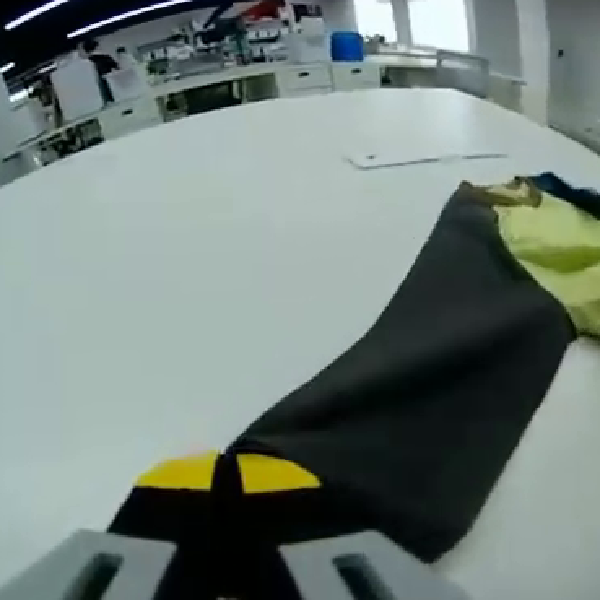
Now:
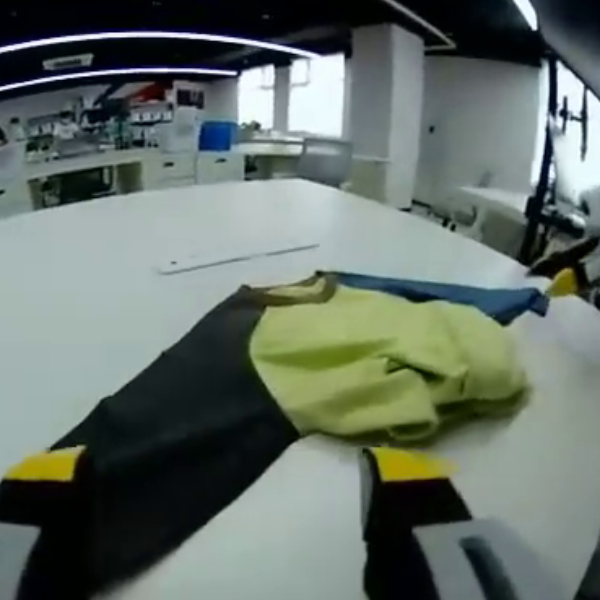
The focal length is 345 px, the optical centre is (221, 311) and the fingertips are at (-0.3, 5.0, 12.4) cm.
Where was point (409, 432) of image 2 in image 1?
out of view
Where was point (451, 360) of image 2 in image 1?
out of view
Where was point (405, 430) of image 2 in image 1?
out of view
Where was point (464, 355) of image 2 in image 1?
out of view
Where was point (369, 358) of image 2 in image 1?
out of view
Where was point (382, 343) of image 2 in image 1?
out of view
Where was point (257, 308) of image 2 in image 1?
[484, 206]
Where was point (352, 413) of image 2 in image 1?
out of view
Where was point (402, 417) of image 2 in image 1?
out of view
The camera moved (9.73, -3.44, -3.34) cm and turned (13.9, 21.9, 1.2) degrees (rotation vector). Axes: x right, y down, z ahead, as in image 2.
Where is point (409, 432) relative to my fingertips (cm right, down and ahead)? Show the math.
Match in image 1: out of view, so can't triangulate
Depth ≈ 21.1 cm
Right of the camera ≈ 13.6 cm
Down from the camera ≈ 8.8 cm
From the fingertips = (right, down, depth) − fingertips = (13.6, 8.8, 21.1) − (-0.3, 5.0, 12.4) = (13.9, 3.8, 8.7) cm
Between the fingers? no
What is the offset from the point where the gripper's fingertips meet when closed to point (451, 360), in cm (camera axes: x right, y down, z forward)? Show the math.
Match in image 1: out of view, so can't triangulate
Depth ≈ 22.9 cm
Right of the camera ≈ 18.3 cm
Down from the camera ≈ 3.9 cm
From the fingertips = (right, down, depth) − fingertips = (18.3, 3.9, 22.9) − (-0.3, 5.0, 12.4) = (18.6, -1.1, 10.5) cm
Between the fingers? no
